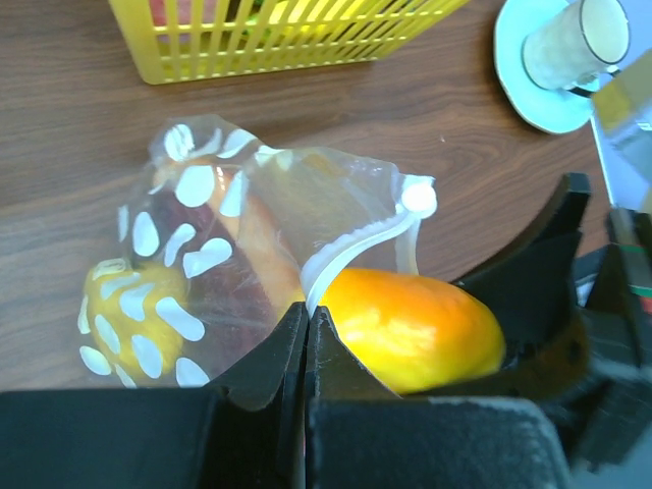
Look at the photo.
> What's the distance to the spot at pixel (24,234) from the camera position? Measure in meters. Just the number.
0.318
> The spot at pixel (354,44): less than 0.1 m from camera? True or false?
False.
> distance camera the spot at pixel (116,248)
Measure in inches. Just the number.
13.5
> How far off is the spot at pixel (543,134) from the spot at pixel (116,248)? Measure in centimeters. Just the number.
54.9
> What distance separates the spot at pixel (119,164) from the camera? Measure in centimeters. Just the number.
34.7
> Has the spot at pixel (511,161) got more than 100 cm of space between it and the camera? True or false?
False.
